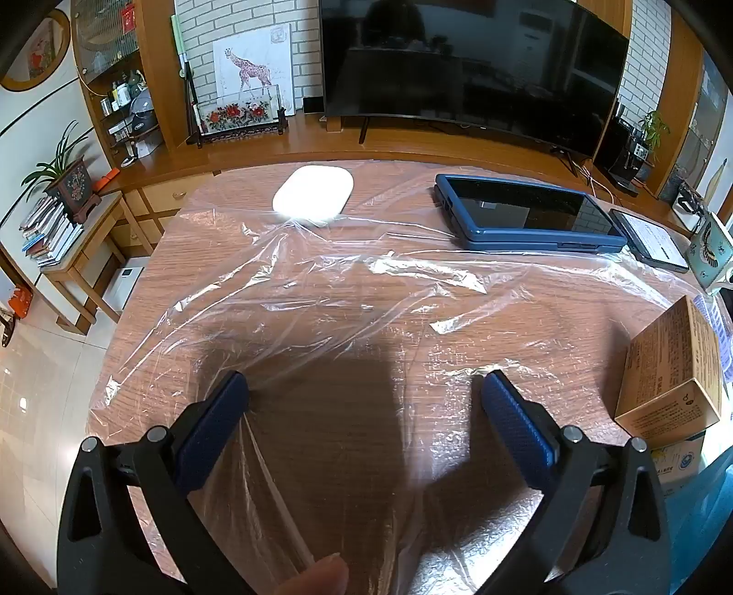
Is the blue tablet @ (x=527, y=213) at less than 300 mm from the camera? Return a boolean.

true

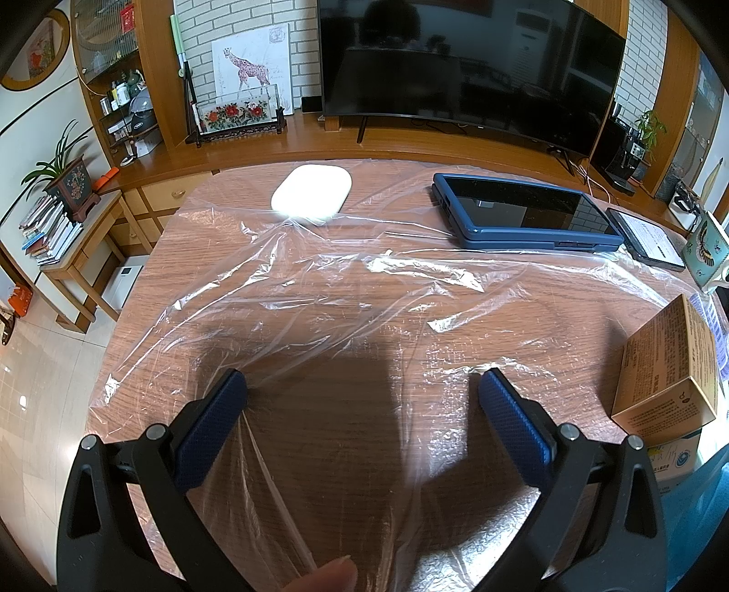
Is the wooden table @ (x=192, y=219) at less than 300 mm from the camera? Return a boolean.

true

